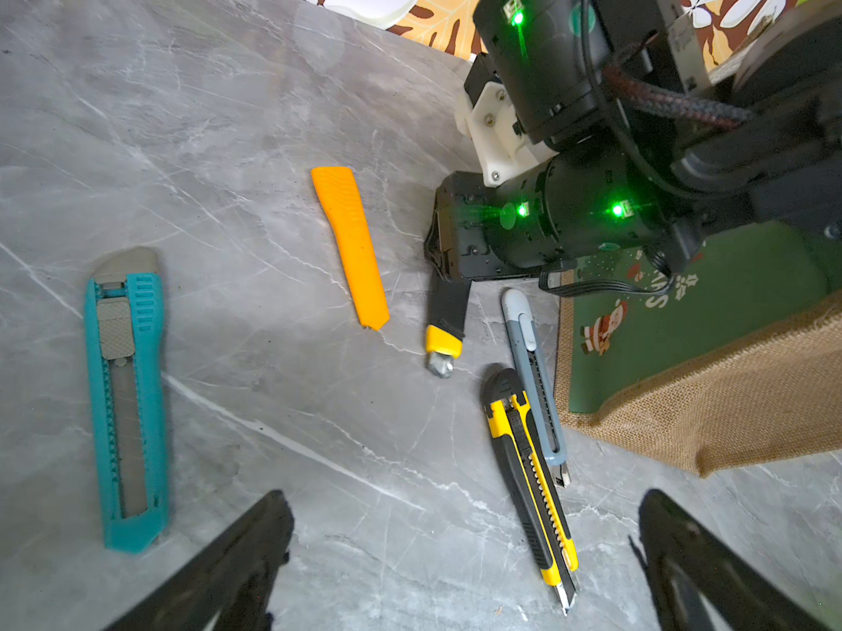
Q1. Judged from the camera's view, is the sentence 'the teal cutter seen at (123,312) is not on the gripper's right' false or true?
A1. true

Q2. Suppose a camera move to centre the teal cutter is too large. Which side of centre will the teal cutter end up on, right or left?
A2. right

